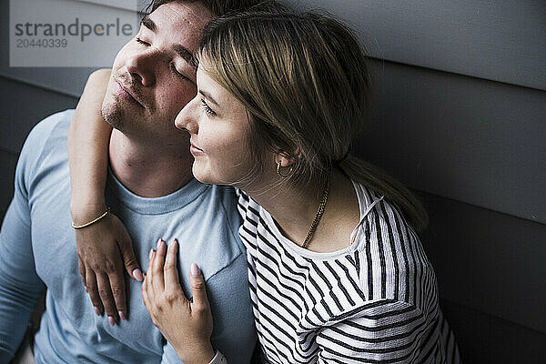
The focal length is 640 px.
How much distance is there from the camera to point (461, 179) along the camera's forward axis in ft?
4.01

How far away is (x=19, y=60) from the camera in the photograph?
181 cm

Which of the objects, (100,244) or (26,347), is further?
(26,347)

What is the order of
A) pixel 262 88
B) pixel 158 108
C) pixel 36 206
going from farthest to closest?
pixel 36 206 > pixel 158 108 > pixel 262 88

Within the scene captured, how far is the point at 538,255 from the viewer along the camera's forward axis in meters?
1.23

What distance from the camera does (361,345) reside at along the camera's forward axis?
1.02m

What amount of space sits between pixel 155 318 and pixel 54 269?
28 cm

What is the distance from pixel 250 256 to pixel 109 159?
14.1 inches

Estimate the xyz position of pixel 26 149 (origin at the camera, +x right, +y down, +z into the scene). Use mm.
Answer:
(-544, -71, 1417)

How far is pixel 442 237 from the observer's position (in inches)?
51.6

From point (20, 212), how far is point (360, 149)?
77 centimetres

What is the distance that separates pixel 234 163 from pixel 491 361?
2.56ft

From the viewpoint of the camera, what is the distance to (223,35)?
102 centimetres

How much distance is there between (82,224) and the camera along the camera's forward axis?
1.25 metres

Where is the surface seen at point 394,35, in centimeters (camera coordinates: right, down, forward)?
(22, -27, 118)

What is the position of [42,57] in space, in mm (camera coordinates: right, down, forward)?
(-635, -342, 1766)

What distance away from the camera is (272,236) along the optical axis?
1.19 meters

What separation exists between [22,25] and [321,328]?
1.23 meters

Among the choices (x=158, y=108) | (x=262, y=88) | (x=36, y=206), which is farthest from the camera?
(x=36, y=206)

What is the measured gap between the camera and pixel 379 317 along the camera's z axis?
1002mm

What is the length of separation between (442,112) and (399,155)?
0.44 ft

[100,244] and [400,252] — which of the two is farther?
[100,244]

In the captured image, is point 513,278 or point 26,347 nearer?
point 513,278
